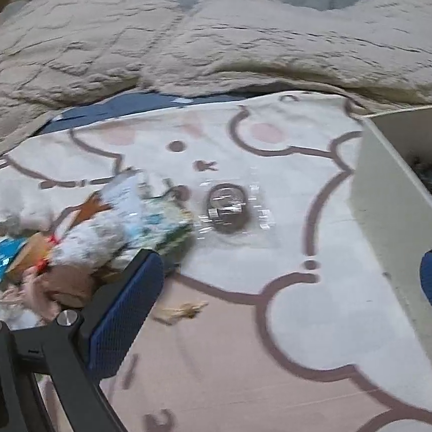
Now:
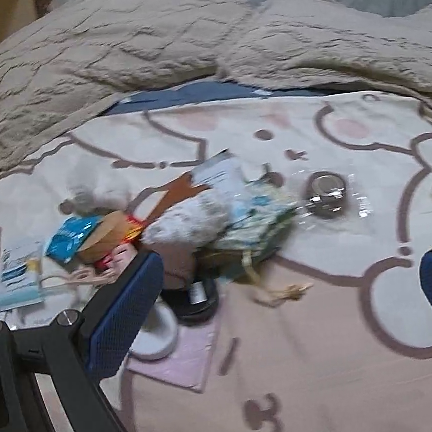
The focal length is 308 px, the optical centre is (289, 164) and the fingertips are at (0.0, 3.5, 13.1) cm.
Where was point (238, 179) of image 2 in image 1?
[138, 197]
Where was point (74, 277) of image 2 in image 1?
[5, 297]
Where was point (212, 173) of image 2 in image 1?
[118, 191]
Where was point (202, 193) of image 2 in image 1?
[96, 215]
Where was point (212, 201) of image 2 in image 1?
[101, 224]
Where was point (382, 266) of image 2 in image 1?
[282, 282]
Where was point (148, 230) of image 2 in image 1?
[53, 252]
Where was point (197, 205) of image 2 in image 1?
[90, 227]
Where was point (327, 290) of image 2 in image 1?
[223, 307]
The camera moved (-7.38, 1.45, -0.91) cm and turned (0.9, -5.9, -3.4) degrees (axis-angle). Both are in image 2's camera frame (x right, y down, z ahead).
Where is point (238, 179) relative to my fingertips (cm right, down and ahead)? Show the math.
Match in image 1: (138, 197)
Lens distortion: too large to triangulate
Estimated depth ≈ 30.4 cm
Right of the camera = (x - centre x) · depth / focal length = (238 - 289) · 30.4 / 308 = -5.0 cm
Down from the camera = (y - centre y) · depth / focal length = (179 - 164) · 30.4 / 308 = 1.5 cm
From the fingertips = (right, down, depth) - fingertips = (-5.0, 1.5, 30.4) - (0.0, 3.5, 13.1) = (-5.0, -2.0, 17.3) cm
If I closed now, would that point be between the fingertips? no
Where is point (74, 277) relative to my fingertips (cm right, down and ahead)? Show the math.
Match in image 1: (5, 297)
Lens distortion: too large to triangulate
Estimated depth ≈ 22.4 cm
Right of the camera ≈ -20.3 cm
Down from the camera ≈ 10.7 cm
From the fingertips = (right, down, depth) - fingertips = (-20.3, 10.7, 22.4) - (0.0, 3.5, 13.1) = (-20.3, 7.2, 9.3) cm
If I closed now, would that point be between the fingertips? no
